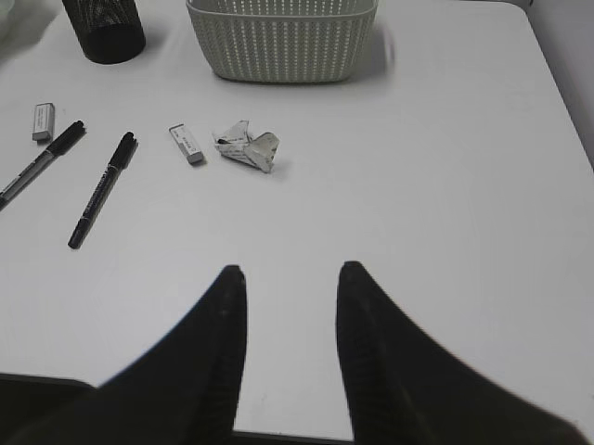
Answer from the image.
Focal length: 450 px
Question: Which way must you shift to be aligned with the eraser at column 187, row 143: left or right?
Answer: left

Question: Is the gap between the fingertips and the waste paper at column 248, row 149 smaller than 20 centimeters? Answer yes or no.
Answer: no

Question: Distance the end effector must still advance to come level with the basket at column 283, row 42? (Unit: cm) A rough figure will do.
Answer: 41

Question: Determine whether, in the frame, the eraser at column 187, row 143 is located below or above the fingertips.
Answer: above

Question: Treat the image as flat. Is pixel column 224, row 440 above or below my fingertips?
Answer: below

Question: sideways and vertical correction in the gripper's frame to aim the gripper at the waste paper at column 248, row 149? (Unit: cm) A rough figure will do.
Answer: left by 4 / down by 6

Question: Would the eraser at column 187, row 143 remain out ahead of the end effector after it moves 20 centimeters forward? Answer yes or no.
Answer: yes

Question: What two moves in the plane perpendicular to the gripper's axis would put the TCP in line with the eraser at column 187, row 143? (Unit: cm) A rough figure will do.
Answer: left by 10 / down by 6

